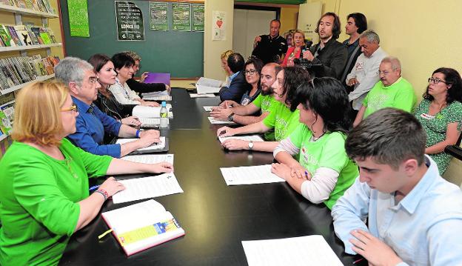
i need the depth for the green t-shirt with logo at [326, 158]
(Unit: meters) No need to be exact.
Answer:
1.62 meters
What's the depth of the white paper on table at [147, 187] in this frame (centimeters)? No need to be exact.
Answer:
166 centimeters
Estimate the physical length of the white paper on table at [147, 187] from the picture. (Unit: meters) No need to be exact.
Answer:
0.30 meters
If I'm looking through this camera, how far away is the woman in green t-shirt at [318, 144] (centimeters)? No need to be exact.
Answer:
171 centimeters
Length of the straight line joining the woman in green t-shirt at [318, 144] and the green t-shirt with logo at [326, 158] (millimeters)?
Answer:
109 millimeters
